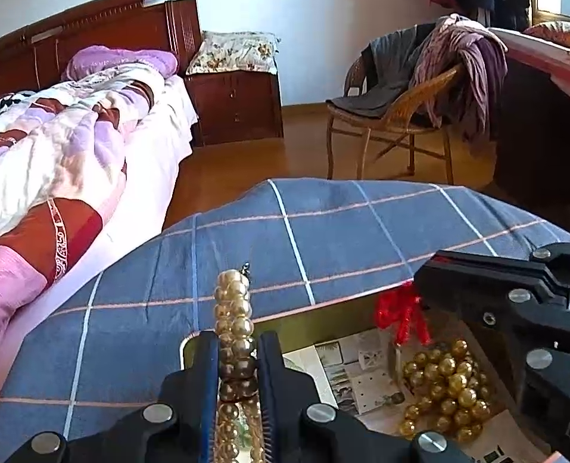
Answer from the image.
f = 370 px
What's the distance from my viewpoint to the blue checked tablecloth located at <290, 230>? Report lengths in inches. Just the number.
13.6
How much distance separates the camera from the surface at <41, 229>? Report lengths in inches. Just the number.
19.8
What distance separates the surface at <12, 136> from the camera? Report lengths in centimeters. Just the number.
93.0
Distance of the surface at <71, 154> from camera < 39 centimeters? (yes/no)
no
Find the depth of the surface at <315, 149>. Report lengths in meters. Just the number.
1.999
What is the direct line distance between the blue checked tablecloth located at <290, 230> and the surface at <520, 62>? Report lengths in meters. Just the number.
1.445
